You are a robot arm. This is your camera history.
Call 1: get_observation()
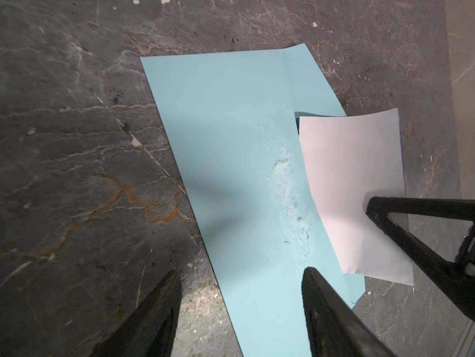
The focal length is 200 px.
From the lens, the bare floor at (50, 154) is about 85 mm away.
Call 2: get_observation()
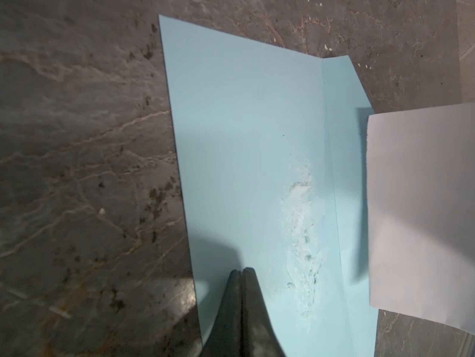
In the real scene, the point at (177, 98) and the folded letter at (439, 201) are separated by 163 mm, point to point.
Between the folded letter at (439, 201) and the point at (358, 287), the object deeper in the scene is the point at (358, 287).
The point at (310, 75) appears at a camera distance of 128 mm.
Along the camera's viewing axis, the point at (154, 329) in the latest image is 81 mm out.
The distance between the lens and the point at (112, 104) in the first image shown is 96 mm.
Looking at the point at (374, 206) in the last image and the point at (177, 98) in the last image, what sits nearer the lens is the point at (177, 98) in the last image.
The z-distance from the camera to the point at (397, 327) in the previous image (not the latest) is 245 mm.
